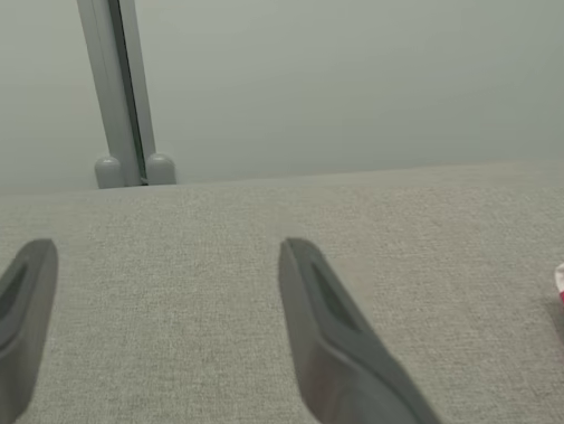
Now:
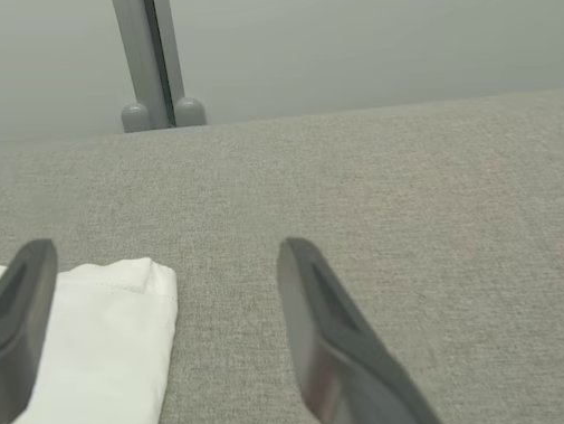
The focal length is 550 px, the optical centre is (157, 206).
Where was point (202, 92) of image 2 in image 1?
[173, 148]
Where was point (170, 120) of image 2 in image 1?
[141, 175]
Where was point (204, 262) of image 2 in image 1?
[168, 316]
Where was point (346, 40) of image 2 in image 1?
[306, 106]
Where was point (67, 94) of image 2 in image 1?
[43, 145]
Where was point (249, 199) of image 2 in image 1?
[211, 258]
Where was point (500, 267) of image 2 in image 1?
[429, 327]
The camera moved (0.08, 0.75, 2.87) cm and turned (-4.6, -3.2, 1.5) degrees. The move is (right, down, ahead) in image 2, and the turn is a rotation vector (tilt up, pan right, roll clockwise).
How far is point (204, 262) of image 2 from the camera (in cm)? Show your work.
Match in image 1: (168, 316)
Lens distortion: small
Corrected for the turn = (168, 316) rotated by (4.6, 3.2, -1.5) degrees = (201, 270)
Disparity in y = 270 - 262 = 8 px, too small to triangulate
Depth ≈ 27.4 cm
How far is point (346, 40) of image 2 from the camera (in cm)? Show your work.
Match in image 1: (306, 106)
Lens distortion: small
Corrected for the turn = (306, 106) rotated by (4.6, 3.2, -1.5) degrees = (339, 53)
Disparity in y = 53 - 40 = 13 px
Pixels from centre = 53 - 206 = -153 px
Depth = (focal length · move down - pixels from centre · move ahead) / disparity = (550 · 0.75 - (-153) · 2.87) / 13 = (412.5 - (-439.11)) / 13 = 851.61 / 13 = 65.5 cm
